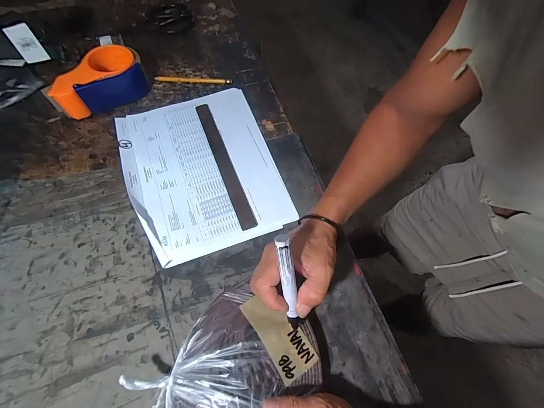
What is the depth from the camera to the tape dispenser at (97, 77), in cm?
45.5
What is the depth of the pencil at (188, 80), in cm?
50.4
